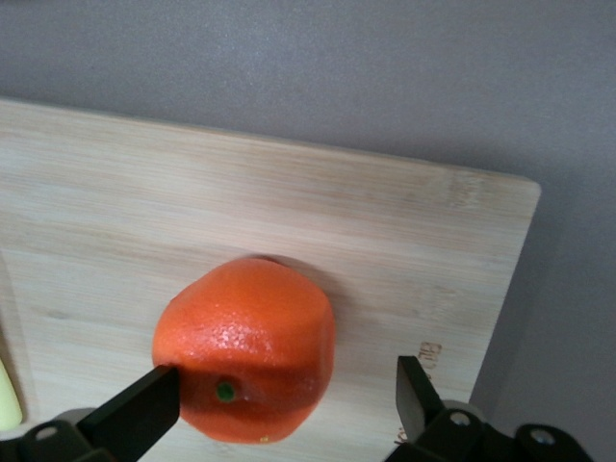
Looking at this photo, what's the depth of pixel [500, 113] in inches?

6.4

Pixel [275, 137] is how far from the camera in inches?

6.8

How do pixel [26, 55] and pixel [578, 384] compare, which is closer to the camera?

pixel [26, 55]

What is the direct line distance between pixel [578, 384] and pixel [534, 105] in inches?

5.9

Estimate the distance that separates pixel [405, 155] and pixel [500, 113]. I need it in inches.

1.7

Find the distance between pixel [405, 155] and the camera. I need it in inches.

6.7

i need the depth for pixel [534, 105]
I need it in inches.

6.3

